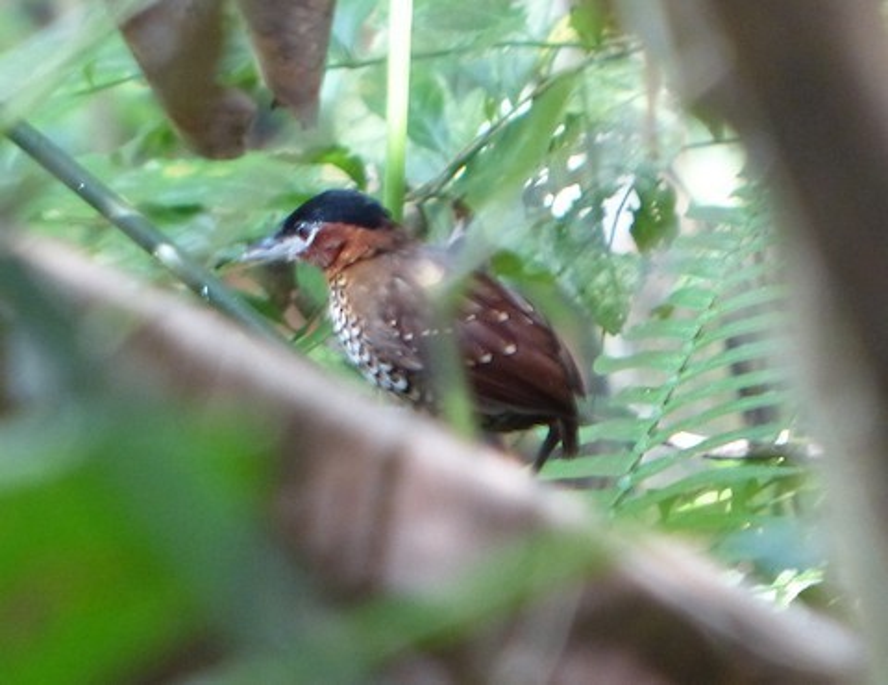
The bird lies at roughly 95 cm from the camera.
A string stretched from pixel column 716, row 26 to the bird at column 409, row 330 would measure 51 cm.
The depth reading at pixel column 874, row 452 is 46 cm.
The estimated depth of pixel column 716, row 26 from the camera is 45 cm.
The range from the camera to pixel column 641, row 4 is 46 cm.
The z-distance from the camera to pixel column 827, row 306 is 46 cm.
